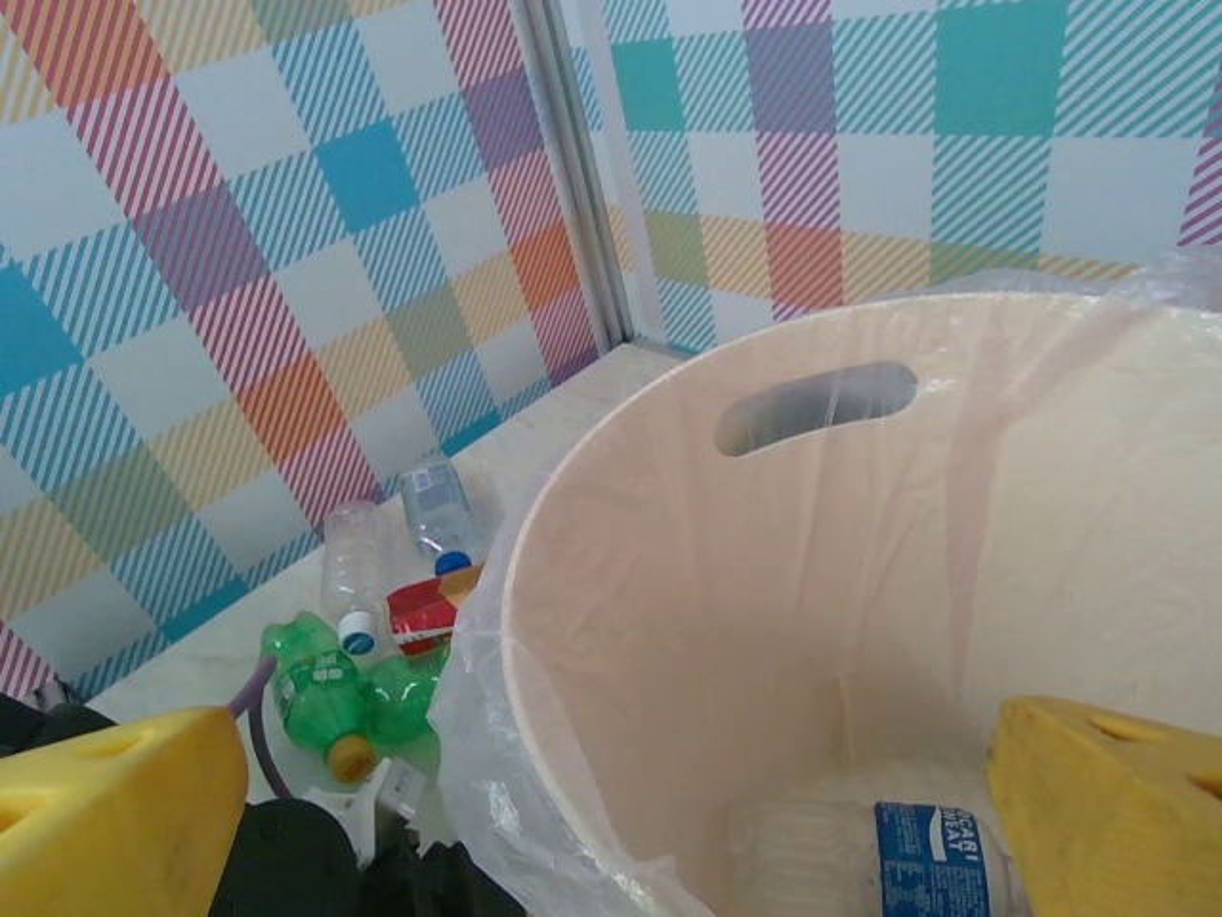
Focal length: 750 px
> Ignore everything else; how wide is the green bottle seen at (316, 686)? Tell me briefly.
Something like 6.1 cm.
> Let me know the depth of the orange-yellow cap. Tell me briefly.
50.0 cm, roughly.
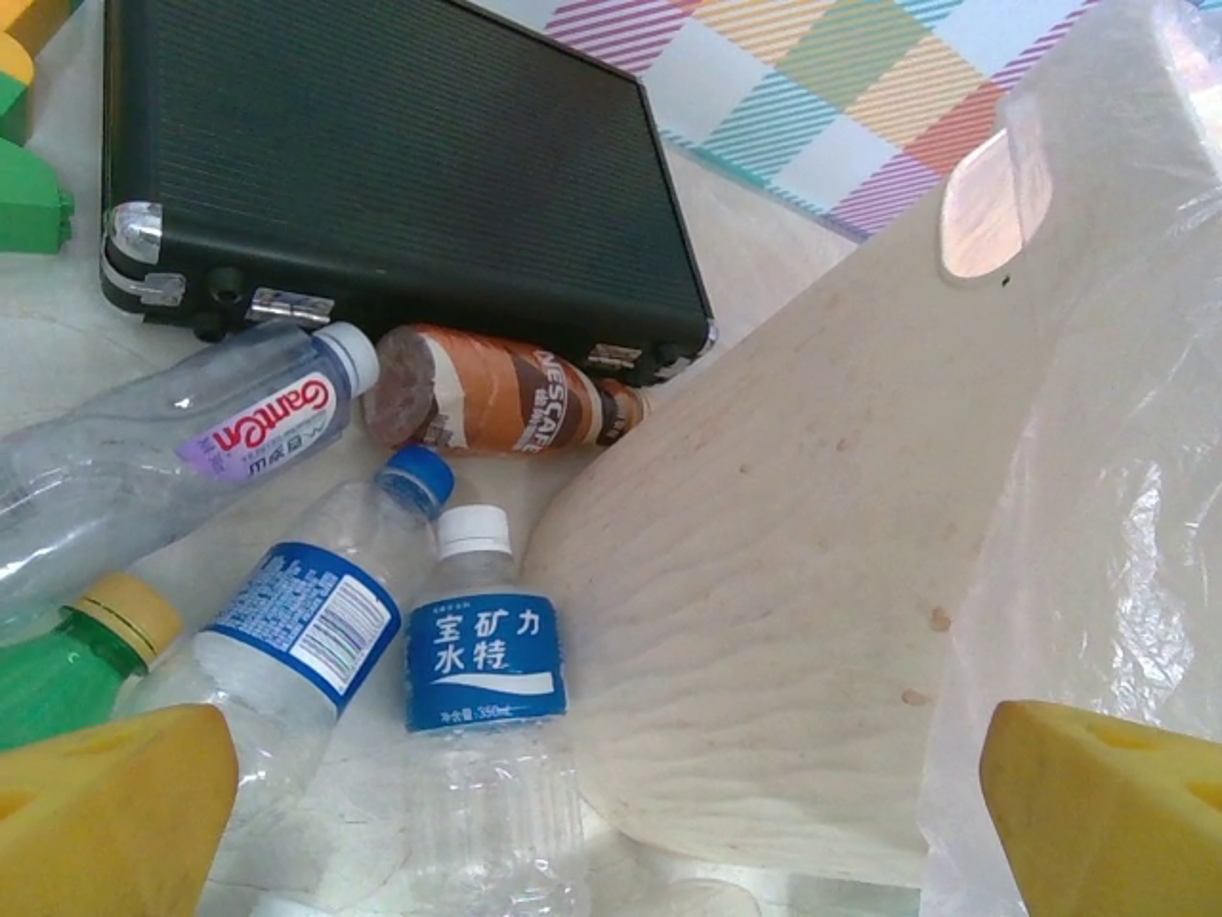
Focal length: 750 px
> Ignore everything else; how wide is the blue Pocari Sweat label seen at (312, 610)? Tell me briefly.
Something like 5.1 cm.
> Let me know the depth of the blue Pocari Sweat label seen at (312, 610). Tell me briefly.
24.9 cm, roughly.
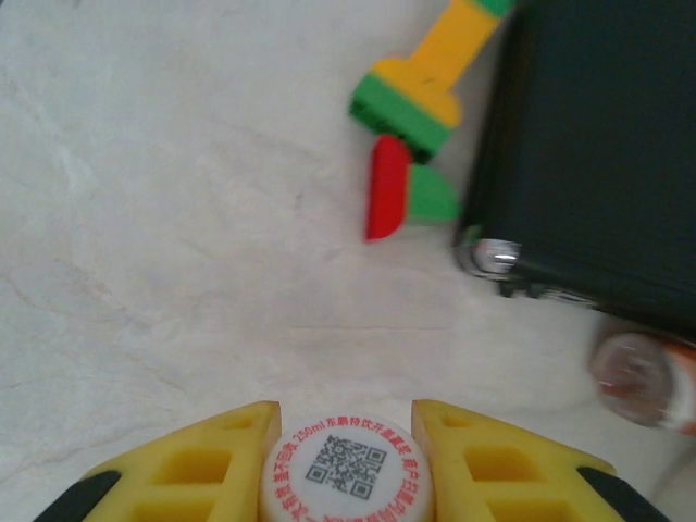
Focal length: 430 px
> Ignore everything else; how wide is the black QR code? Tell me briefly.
Something like 1.0 cm.
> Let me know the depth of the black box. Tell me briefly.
22.6 cm, roughly.
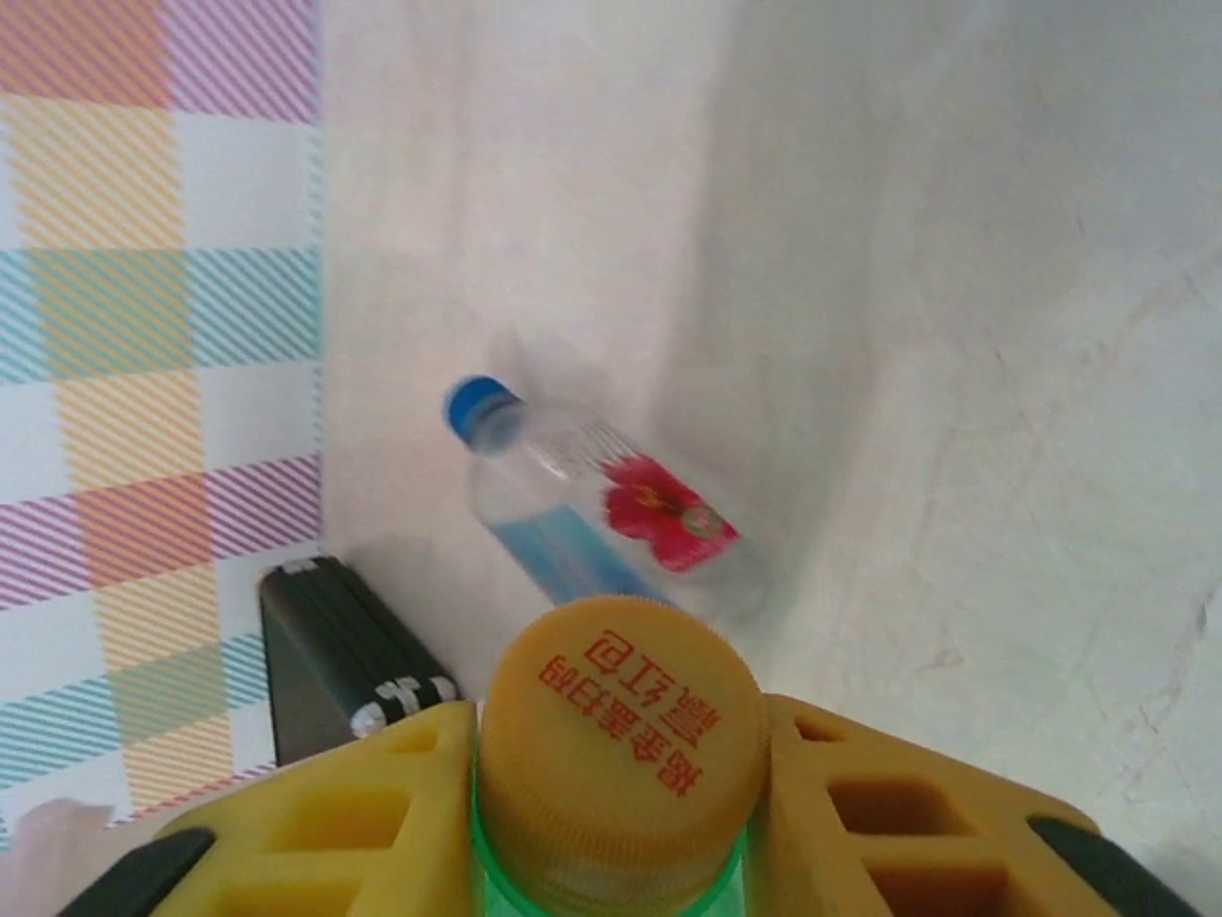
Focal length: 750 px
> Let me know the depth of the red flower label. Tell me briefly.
26.0 cm, roughly.
